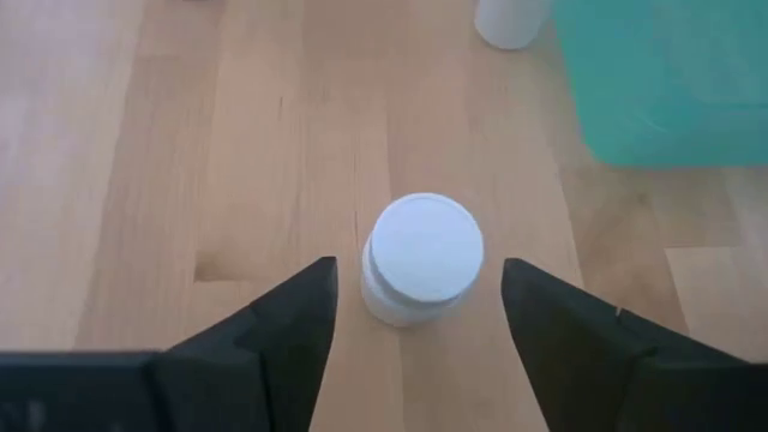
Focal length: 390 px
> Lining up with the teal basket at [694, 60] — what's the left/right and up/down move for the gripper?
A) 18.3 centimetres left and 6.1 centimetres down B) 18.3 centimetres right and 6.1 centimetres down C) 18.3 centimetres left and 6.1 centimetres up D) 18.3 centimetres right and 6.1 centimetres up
D
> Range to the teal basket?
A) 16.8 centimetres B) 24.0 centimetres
B
